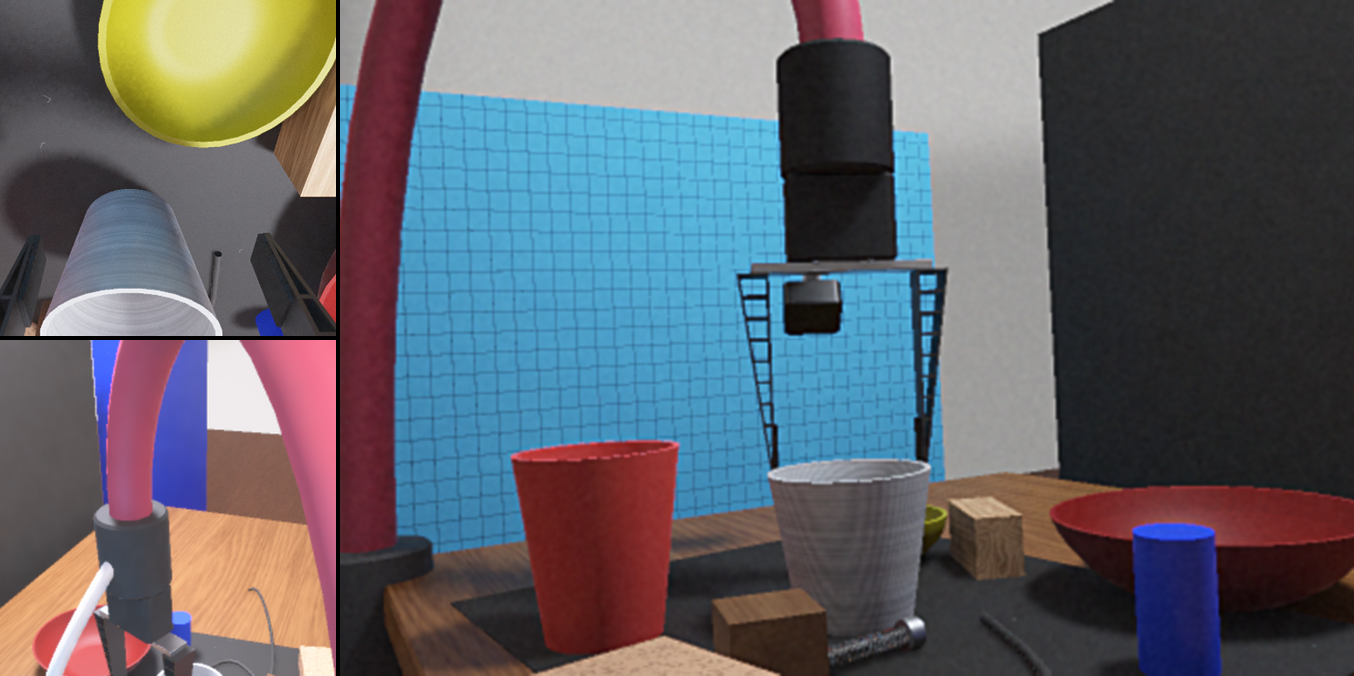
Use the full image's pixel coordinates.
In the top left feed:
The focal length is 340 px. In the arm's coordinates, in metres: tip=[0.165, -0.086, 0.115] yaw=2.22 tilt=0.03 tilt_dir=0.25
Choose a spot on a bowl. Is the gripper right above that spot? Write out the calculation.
Bowl: pixel (216, 63)
Going straight down, the gripper lands at: (142, 149)
Gap right in the image ≈ 0.035 m
Gap up in the image ≈ 0.053 m
Image right, in the arm's axes = (cos(yaw), sin(yaw)) = (cos(2.22), sin(2.22)) = (-0.605, 0.797)
Image up, in the arm's axes = (-sin(yaw), cos(yaw)) = (-0.797, -0.605)
Move = gap right · image right + gap up · image up = 0.035 · (-0.605, 0.797) + 0.053 · (-0.797, -0.605) = (-0.063, -0.004) m
Target = tip + move = (0.165, -0.086) + (-0.063, -0.004) = (0.102, -0.090) m
Distance to move = √((-0.063)² + (-0.004)²) = 0.063 m
Lined up (within 0.02 m)? 0.063 ≥ 0.02, so no
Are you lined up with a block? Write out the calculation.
Block: pixel (317, 137)
Going straight down, the gripper lands at: (142, 149)
Gap right in the image ≈ 0.077 m
Gap up in the image ≈ 0.029 m
Image right, in the arm's axes = (cos(yaw), sin(yaw)) = (cos(2.22), sin(2.22)) = (-0.605, 0.797)
Image up, in the arm's axes = (-sin(yaw), cos(yaw)) = (-0.797, -0.605)
Move = gap right · image right + gap up · image up = 0.077 · (-0.605, 0.797) + 0.029 · (-0.797, -0.605) = (-0.070, 0.044) m
Target = tip + move = (0.165, -0.086) + (-0.070, 0.044) = (0.095, -0.042) m
Distance to move = √((-0.070)² + 0.044²) = 0.083 m
Lined up (within 0.02 m)? 0.083 ≥ 0.02, so no
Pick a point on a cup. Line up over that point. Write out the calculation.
Cup: pixel (130, 261)
Going straight down, the gripper lands at: (142, 149)
Gap right in the image ≈ -0.007 m
Gap up in the image ≈ -0.020 m
Image right, in the arm's axes = (cos(yaw), sin(yaw)) = (cos(2.22), sin(2.22)) = (-0.605, 0.797)
Image up, in the arm's axes = (-sin(yaw), cos(yaw)) = (-0.797, -0.605)
Move = gap right · image right + gap up · image up = -0.007 · (-0.605, 0.797) + (-0.020) · (-0.797, -0.605) = (0.020, 0.007) m
Target = tip + move = (0.165, -0.086) + (0.020, 0.007) = (0.185, -0.079) m
Distance to move = √(0.020² + 0.007²) = 0.021 m
Lined up before the move (within 0.02 m)? 0.021 ≥ 0.02, so no
